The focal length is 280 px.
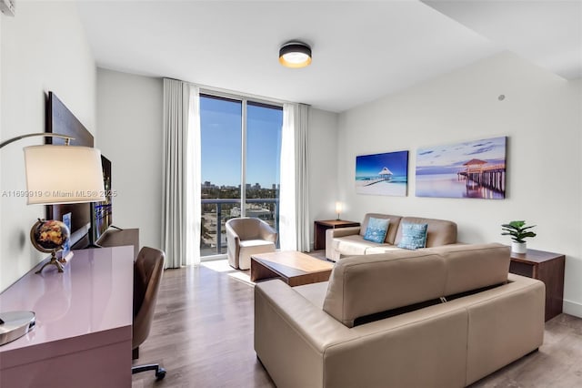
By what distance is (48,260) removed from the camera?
5.33 ft

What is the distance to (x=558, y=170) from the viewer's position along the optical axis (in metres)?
2.82

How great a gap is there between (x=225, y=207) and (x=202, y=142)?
116 centimetres

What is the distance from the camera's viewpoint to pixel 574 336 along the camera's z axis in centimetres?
235

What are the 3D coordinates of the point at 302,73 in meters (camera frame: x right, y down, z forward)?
(0.16, -1.67, 3.84)

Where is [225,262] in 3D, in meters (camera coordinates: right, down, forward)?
(-1.08, 1.12, 4.53)

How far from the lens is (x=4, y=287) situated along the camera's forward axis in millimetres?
1141

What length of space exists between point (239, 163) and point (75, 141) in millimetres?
2825

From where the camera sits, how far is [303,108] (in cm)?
532

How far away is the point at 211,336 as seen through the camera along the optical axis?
91.2 inches

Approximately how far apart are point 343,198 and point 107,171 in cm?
413

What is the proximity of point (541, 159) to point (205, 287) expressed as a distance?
404cm

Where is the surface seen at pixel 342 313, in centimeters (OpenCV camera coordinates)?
(25, 59, 136)

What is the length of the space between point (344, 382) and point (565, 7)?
2.49 metres

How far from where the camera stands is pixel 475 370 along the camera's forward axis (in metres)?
1.64

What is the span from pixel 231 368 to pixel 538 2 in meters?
3.05

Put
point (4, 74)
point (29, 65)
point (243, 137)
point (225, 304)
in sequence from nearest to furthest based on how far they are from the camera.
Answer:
1. point (4, 74)
2. point (29, 65)
3. point (225, 304)
4. point (243, 137)

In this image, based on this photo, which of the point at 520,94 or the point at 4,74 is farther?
the point at 520,94

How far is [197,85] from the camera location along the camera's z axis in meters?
4.34

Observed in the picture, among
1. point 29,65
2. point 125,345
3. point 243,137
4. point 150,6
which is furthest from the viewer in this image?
point 243,137

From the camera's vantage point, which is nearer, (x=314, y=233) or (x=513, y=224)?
(x=513, y=224)

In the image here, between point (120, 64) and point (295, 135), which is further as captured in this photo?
point (295, 135)

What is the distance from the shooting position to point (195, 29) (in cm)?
279
